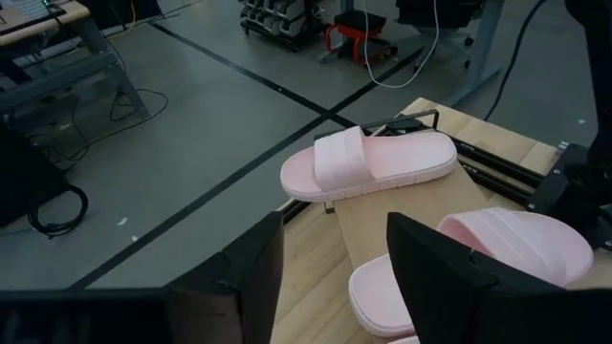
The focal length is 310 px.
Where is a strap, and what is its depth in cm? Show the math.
Pixel: (342, 172)
Opposite edges: (315, 166), (365, 153)
Apparent size = sqrt((365 - 315)^2 + (166 - 153)^2) = 52 px
Physical size: about 6.8 cm
Distance = focal length * physical size / apparent size = 310 * 6.8 / 52 = 40.5 cm
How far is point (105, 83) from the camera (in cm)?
303.0
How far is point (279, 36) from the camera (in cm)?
304.6
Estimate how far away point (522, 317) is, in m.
0.05
